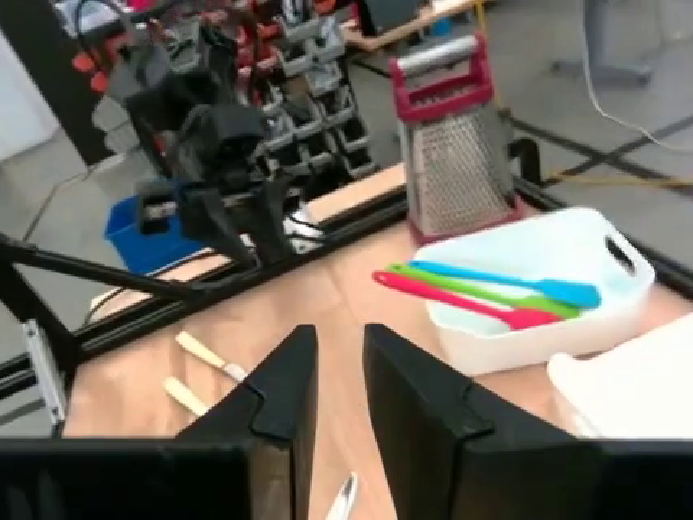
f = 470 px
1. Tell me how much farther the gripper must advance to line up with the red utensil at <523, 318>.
0.325 meters
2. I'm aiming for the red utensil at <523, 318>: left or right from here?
Right
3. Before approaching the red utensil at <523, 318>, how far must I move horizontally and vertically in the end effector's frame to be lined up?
0.222 meters right, 0.161 meters down
